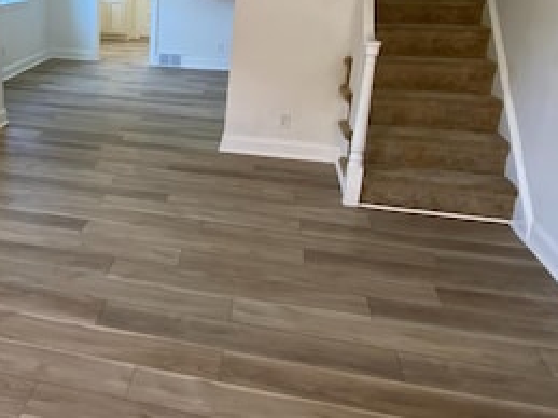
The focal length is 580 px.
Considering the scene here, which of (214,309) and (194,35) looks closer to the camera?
(214,309)

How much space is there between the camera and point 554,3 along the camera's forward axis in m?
3.46

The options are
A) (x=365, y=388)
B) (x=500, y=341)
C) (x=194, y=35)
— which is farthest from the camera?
(x=194, y=35)

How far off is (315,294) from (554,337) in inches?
37.6

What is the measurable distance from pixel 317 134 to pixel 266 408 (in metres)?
2.62

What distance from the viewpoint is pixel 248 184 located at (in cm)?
398

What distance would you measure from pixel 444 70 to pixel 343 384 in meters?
2.56

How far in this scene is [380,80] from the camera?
4.17 metres

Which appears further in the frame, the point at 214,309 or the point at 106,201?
the point at 106,201

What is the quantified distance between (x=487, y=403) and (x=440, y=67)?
7.95ft

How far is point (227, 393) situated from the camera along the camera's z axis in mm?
2220

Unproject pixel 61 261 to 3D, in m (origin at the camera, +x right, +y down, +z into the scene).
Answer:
(-1.09, 0.26, 2.79)

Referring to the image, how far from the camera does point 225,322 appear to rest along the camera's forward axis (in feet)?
8.51

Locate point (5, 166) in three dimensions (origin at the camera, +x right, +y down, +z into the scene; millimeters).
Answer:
(-1915, -282, 3755)

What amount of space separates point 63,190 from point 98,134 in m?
1.18

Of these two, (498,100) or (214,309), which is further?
(498,100)

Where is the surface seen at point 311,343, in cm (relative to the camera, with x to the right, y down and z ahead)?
(9, 52, 257)

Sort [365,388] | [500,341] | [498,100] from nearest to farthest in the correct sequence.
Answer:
1. [365,388]
2. [500,341]
3. [498,100]

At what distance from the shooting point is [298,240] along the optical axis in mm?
3355

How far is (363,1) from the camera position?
3.87 meters

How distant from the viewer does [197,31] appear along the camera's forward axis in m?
6.95

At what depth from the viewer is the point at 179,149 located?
175 inches

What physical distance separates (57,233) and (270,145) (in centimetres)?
195
